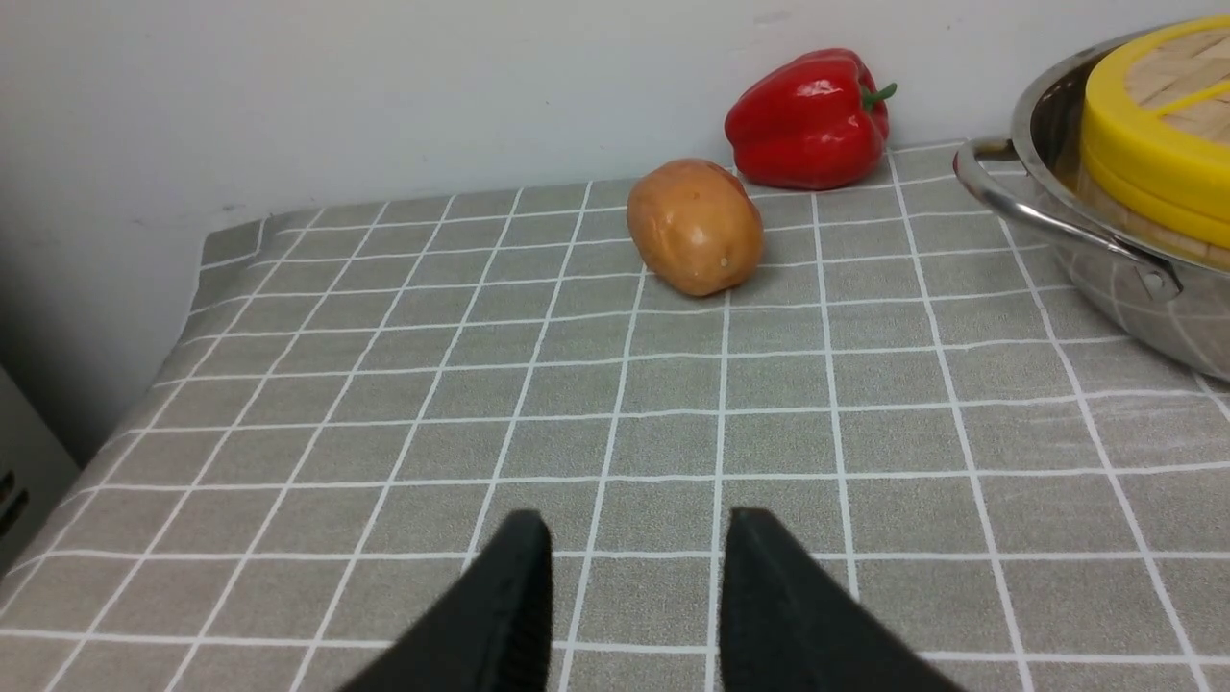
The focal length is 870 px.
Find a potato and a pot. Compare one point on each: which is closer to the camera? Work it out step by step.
Potato: at (696, 226), depth ~ 41.0 cm
Pot: at (1105, 259), depth ~ 32.8 cm
Compare the depths: 32.8 < 41.0
Answer: pot
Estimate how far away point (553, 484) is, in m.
0.351
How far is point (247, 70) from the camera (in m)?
0.551
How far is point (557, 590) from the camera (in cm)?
30.8
